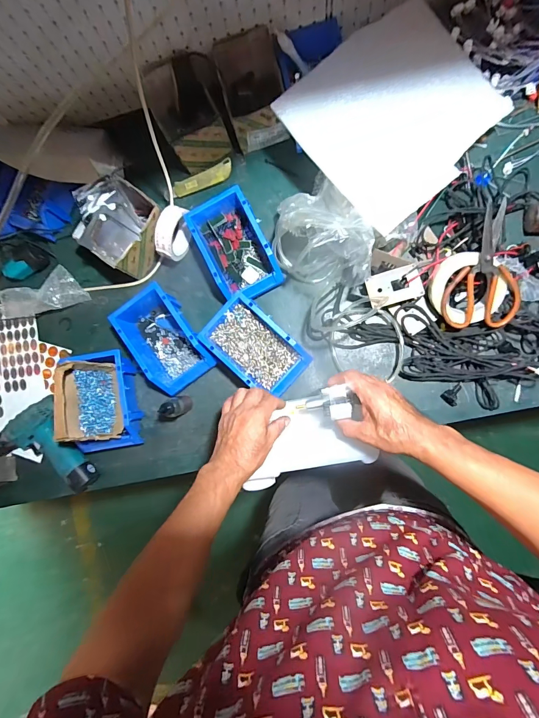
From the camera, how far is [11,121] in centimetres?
67.5

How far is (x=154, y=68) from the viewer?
0.628 metres

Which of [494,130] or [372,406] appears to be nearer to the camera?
[372,406]

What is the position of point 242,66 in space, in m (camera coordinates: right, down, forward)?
(-0.049, -0.543, 0.647)

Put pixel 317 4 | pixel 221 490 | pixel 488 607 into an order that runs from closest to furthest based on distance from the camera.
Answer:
pixel 488 607 → pixel 221 490 → pixel 317 4

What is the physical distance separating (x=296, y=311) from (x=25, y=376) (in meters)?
0.600

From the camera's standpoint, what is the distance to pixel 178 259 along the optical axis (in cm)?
68.4

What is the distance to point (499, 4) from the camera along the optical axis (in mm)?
569

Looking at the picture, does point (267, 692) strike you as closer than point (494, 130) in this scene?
Yes

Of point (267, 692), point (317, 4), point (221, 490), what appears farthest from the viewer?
point (317, 4)

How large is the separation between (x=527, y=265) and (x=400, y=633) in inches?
24.60

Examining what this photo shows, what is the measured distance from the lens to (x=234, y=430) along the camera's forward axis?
19.56 inches

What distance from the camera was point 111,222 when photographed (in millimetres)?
621

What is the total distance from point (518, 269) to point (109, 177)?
72.5 cm

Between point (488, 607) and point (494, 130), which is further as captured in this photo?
point (494, 130)

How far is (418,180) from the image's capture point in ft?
1.849

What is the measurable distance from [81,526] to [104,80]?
154.6 centimetres

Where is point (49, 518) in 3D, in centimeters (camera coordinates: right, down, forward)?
(-98.3, 71.4, 155.3)

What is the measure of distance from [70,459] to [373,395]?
0.609 meters

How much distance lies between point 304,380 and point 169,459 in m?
0.313

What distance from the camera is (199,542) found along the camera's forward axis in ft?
1.322

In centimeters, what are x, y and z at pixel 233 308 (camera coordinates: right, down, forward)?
(-6.6, -9.2, 63.7)

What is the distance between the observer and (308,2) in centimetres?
57.4
